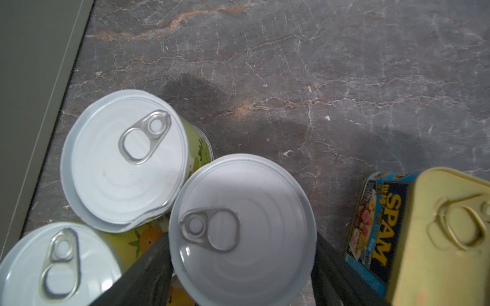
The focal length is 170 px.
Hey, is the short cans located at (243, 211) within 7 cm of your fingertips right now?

yes

